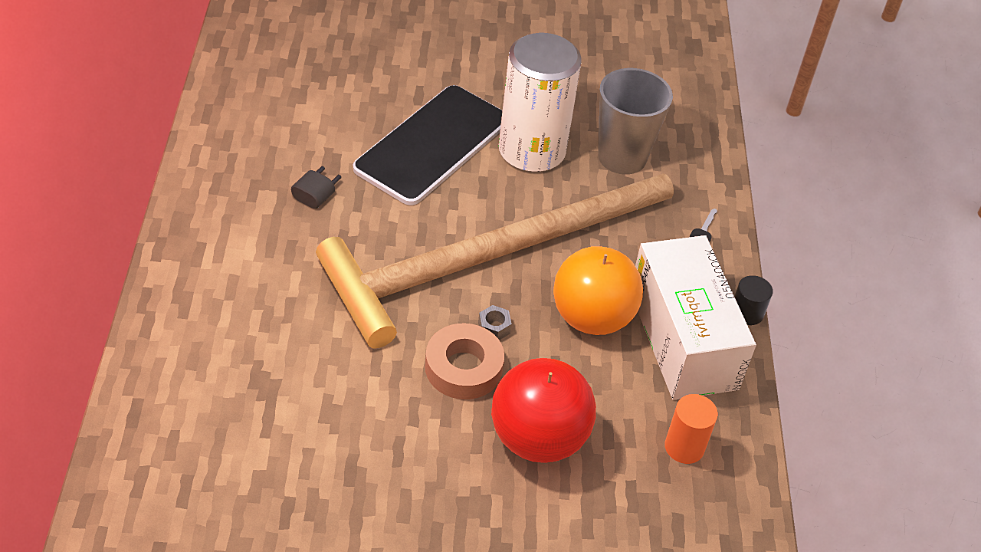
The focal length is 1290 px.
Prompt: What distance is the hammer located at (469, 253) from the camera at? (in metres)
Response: Around 1.13 metres.

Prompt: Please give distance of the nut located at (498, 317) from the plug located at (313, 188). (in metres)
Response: Around 0.21 metres.

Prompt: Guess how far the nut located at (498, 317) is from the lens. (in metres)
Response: Around 1.11 metres.

